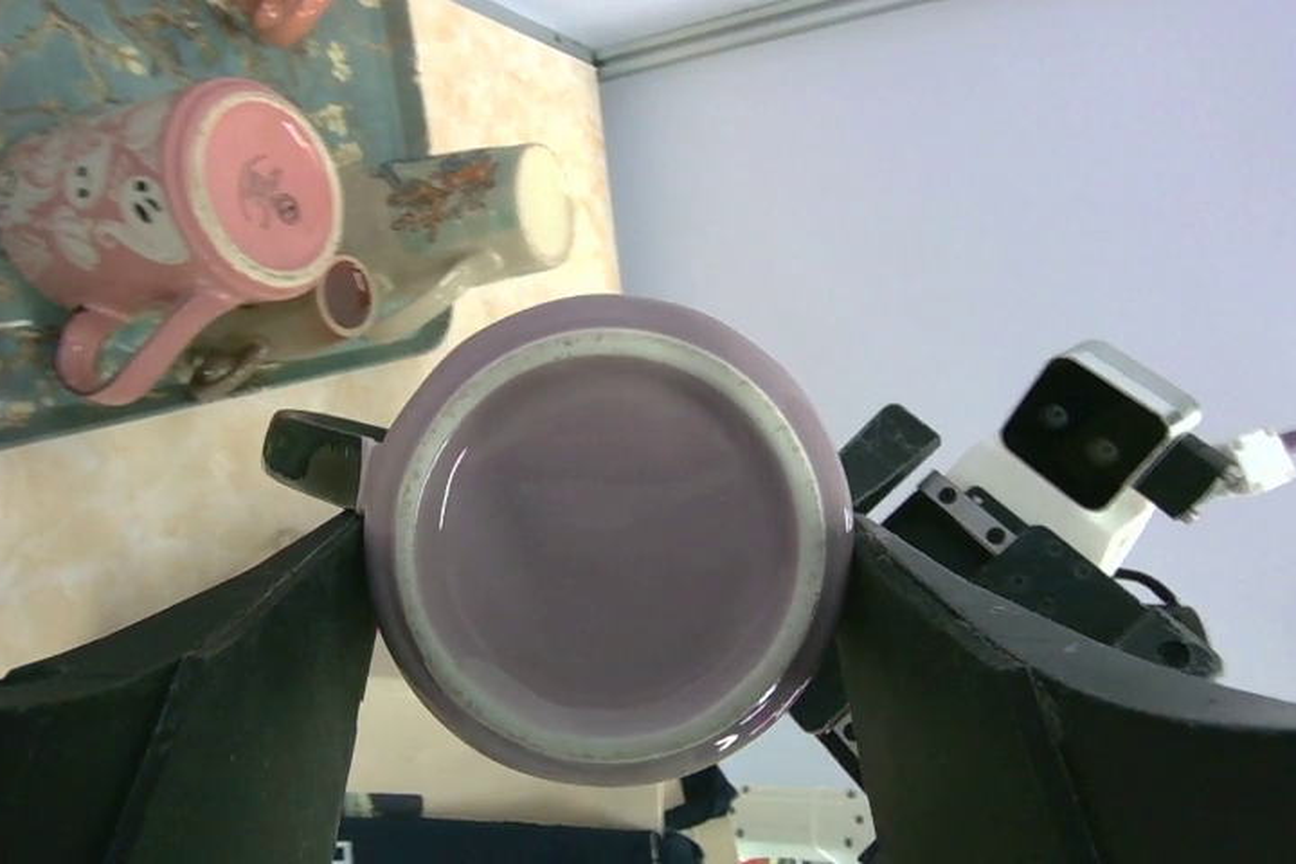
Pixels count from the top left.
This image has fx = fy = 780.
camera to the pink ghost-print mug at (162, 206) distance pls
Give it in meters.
0.279 m
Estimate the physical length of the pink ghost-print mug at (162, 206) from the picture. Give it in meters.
0.136 m
